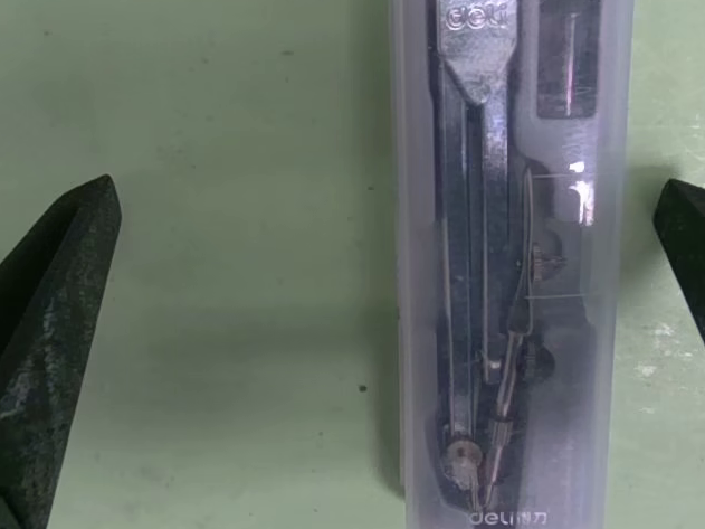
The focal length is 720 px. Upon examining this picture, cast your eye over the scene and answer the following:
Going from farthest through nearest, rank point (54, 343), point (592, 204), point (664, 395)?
1. point (664, 395)
2. point (592, 204)
3. point (54, 343)

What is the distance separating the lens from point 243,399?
0.465 ft

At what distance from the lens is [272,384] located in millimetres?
140

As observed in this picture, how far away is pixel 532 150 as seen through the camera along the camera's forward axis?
0.364 feet

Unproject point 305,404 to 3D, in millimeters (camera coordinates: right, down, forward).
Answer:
(-9, 27, 141)

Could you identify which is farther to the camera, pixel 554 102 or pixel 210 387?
pixel 210 387

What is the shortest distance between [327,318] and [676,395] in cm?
6.6

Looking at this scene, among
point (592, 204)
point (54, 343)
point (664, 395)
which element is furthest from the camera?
point (664, 395)

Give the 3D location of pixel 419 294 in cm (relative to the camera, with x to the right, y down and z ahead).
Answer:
(1.1, 0.5, 12.3)

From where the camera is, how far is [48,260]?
0.098 m

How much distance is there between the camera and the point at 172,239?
0.131 metres

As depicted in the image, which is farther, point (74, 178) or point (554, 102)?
point (74, 178)

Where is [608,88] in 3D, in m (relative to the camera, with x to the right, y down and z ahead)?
(0.039, -0.027, 0.110)

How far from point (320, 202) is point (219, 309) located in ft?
0.093

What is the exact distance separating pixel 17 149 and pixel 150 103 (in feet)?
0.088

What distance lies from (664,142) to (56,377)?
10.1 centimetres

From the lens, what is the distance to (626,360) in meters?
0.134

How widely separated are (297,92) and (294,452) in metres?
0.071

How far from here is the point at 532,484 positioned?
0.130m

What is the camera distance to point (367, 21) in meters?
0.117

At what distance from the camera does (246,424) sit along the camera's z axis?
0.144m

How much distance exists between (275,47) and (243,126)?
0.015 metres

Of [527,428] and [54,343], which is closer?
[54,343]
